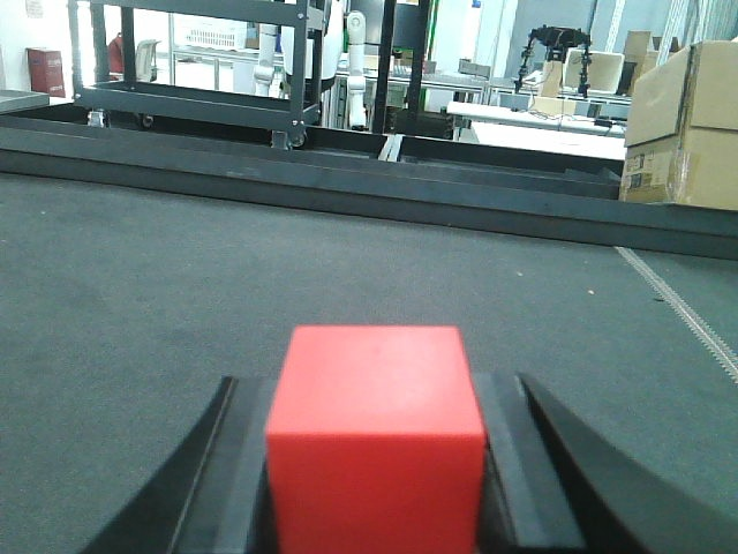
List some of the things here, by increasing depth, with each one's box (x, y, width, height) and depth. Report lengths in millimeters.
- brown cardboard box: [620, 42, 118, 168]; 883 mm
- black metal frame: [68, 0, 257, 143]; 1610 mm

